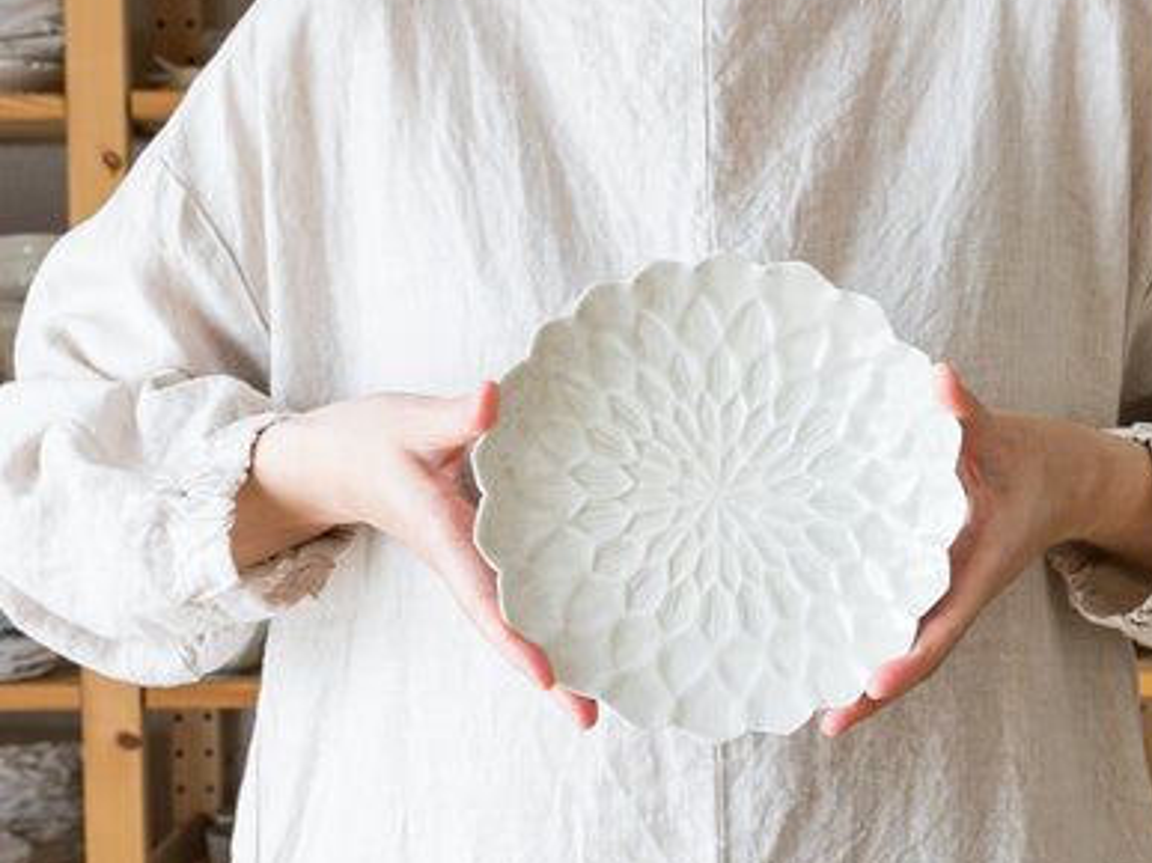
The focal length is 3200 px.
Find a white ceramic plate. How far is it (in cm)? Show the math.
Position in the image: (718, 492)
Endpoints: (498, 575), (951, 415)
Size in pixels = √((951 - 498)² + (575 - 415)²) = 480 px
Real size ≈ 21.0 cm
Depth = focal length × real size / size in pixels = 3200 × 21.0 / 480 = 140.0 cm
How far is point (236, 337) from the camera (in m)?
1.571
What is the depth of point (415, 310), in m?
1.491
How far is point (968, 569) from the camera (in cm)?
137.5
